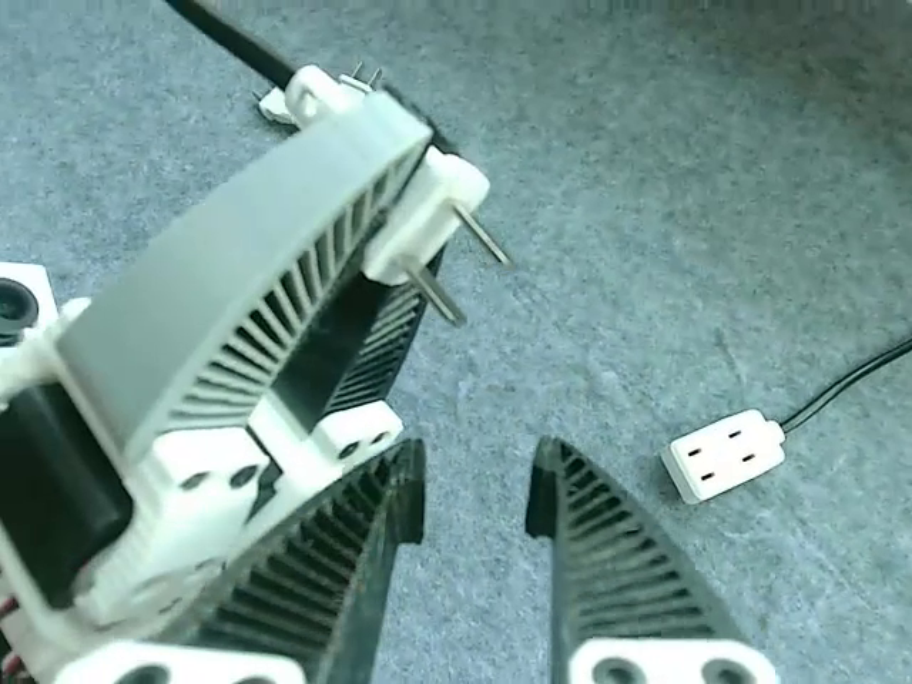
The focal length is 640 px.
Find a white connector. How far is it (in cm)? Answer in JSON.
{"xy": [730, 452], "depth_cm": 31.0}
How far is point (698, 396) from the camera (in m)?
0.33
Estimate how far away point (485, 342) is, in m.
0.34
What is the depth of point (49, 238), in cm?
38.4
